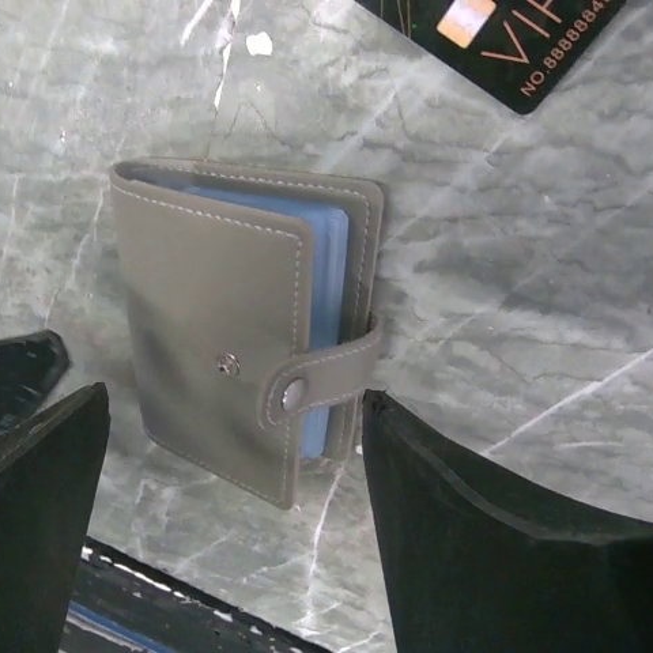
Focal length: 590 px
Which direction, left or right, would you tug the black card at (509,41) to get it nearer the middle of the image? -> left
Would the centre of the photo get closer to the black card at (509,41) if the black card at (509,41) were nudged slightly rightward? -> no
